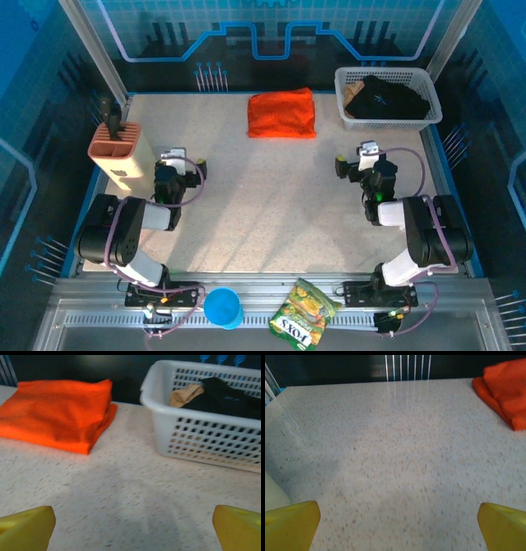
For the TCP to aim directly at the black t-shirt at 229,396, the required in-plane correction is 17.8 centimeters to the right and 3.9 centimeters up.
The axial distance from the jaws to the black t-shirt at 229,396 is 24.1 centimeters.
